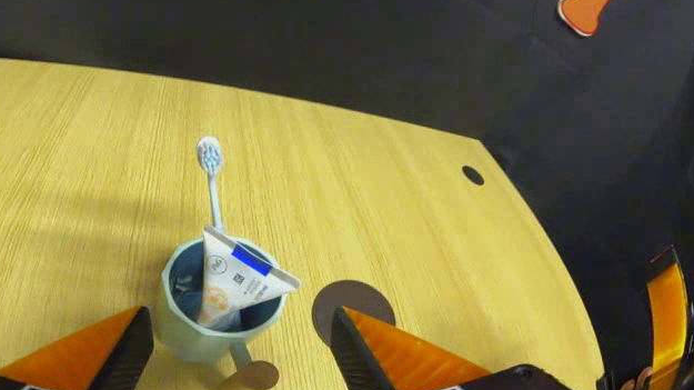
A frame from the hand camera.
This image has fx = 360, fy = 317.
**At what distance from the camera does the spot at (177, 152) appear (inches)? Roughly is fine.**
16 inches from the camera.

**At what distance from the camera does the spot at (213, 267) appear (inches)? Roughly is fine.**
6 inches from the camera.

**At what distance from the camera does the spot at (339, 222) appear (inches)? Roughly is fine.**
18 inches from the camera.

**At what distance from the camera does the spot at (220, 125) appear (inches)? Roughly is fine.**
19 inches from the camera.

